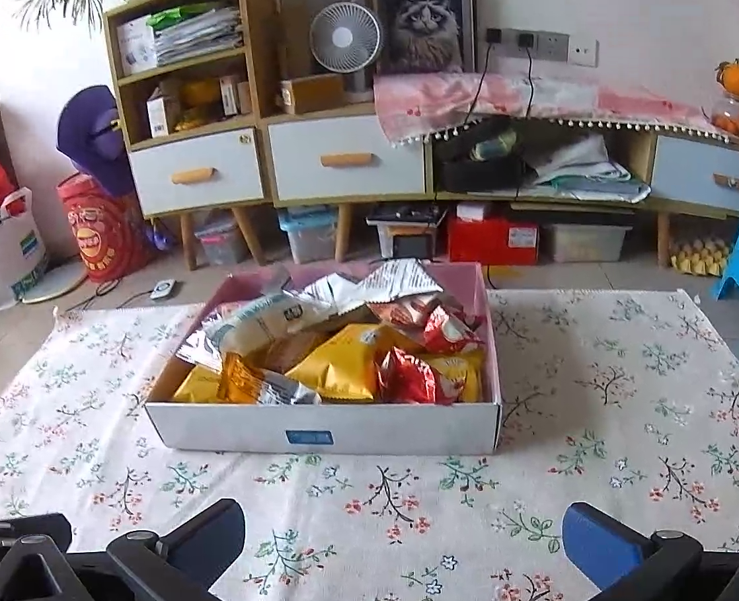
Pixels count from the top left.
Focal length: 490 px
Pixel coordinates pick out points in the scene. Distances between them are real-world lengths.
Q1. distance from the spot at <482, 81> to the spot at <185, 38>? Use a full sentence.
A1. The spot at <482, 81> and the spot at <185, 38> are 0.709 meters apart.

Q2. Give me the depth of the spot at <726, 282>. Use a full sentence.
A2. Looking through the camera, the spot at <726, 282> is about 1.018 meters away.

Q3. How far is the spot at <160, 563> to the spot at <416, 36>? Use a full sentence.
A3. The straight-line distance between the spot at <160, 563> and the spot at <416, 36> is 1.367 meters.

Q4. Estimate the distance between the camera and the spot at <270, 523>. Use a full sentence.
A4. Seen from the camera, the spot at <270, 523> lies at a depth of 0.283 meters.

Q5. in the picture how much farther away the spot at <416, 36> is than the spot at <160, 563>
Use a full sentence.
A5. In this image, the spot at <416, 36> is behind the spot at <160, 563> by roughly 1.121 meters.

Q6. What distance is there between the spot at <726, 282> and the spot at <140, 157>? Use a full sentence.
A6. The vector from the spot at <726, 282> to the spot at <140, 157> has a length of 1.547 meters.

Q7. The spot at <140, 157> — depth? Use a full sentence.
A7. Along the camera's viewing axis, the spot at <140, 157> is 1.172 meters out.

